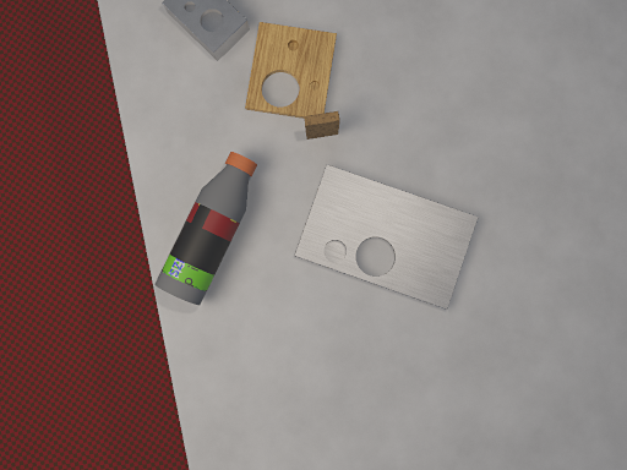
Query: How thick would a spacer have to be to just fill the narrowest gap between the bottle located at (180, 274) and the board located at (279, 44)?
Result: 53 millimetres
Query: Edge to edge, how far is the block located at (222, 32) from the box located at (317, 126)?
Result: 119 millimetres
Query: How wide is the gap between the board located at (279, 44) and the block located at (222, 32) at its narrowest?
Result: 10 millimetres
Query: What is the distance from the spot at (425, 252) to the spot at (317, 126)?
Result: 168 millimetres
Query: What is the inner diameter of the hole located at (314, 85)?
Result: 10 millimetres
